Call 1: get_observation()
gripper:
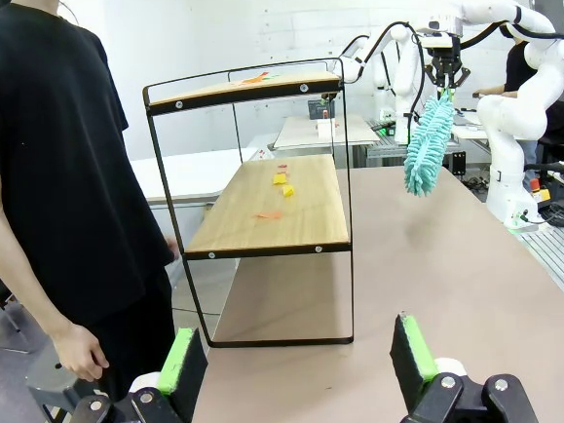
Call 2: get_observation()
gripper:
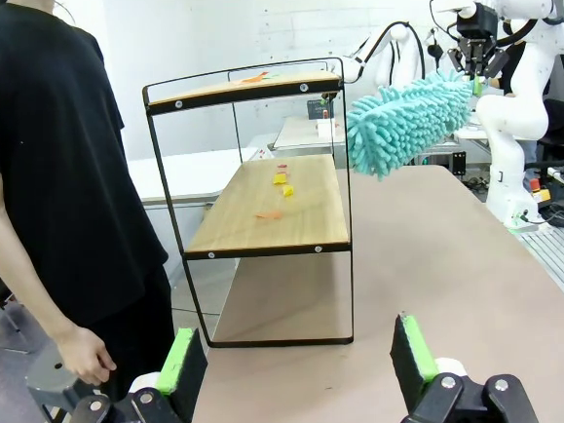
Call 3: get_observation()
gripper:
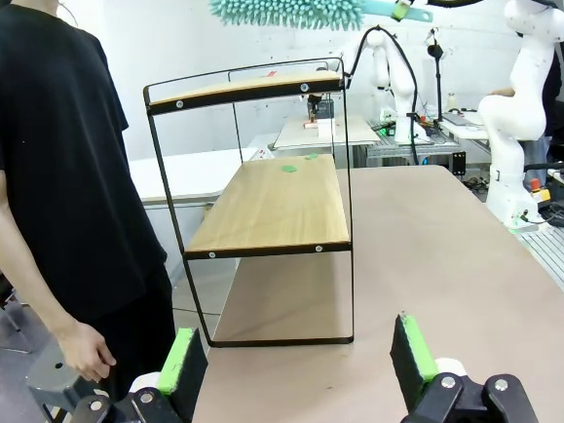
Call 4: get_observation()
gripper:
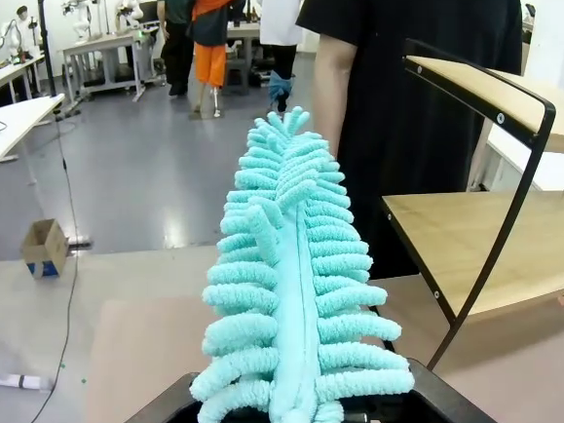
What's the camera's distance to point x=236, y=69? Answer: It's roughly 420.9 centimeters from the lens.
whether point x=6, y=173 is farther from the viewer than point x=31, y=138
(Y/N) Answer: N.
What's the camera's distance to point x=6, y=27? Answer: It's 326.3 centimeters away.
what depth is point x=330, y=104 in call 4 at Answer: I'd say 65.6 centimeters.
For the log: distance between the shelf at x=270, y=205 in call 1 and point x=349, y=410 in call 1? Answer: The distance is about 30.5 centimeters.
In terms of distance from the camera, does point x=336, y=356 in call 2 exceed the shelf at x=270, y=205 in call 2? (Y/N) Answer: N.
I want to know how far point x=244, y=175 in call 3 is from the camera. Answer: The camera is 66.5 centimeters from point x=244, y=175 in call 3.
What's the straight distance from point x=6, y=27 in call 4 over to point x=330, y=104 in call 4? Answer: Best guess: 524.3 centimeters.
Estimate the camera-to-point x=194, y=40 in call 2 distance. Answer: Maybe 308.2 centimeters.
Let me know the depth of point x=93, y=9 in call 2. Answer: 146.8 centimeters.
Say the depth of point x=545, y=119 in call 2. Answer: That's 77.0 centimeters.
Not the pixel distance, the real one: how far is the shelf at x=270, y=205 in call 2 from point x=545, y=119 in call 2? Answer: Roughly 84.1 centimeters.
